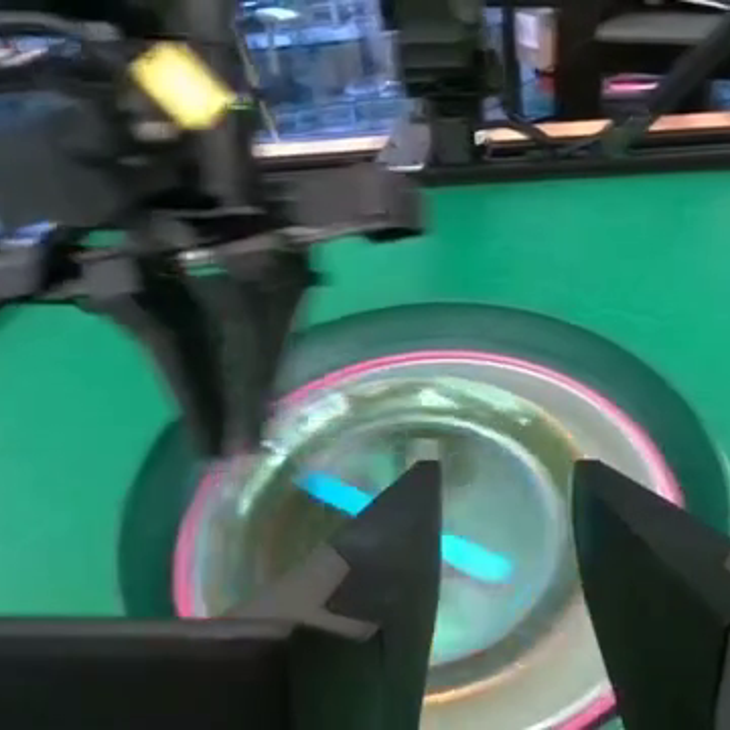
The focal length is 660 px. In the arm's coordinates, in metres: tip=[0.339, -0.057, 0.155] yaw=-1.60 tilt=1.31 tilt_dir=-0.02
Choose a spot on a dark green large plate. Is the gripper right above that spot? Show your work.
Dark green large plate: pixel (682, 436)
Spot straight below the gripper: below the picture
Error right in the picture ~ 0.087 m
Error up in the picture ~ 0.142 m
Picture right, in the arm's axes = (cos(yaw), sin(yaw)) = (cos(-1.60), sin(-1.60)) = (-0.029, -1.000)
Picture up, in the arm's axes = (-sin(yaw), cos(yaw)) = (1.000, -0.029)
Move = error right * picture right + error up * picture up = 0.087 * (-0.029, -1.000) + 0.142 * (1.000, -0.029) = (0.139, -0.091) m
New position = tip + move = (0.339, -0.057) + (0.139, -0.091) = (0.478, -0.148) m
Distance to move = sqrt(0.139**2 + (-0.091)**2) = 0.166 m
Lined up (within 0.02 m)? 0.166 >= 0.02, so no
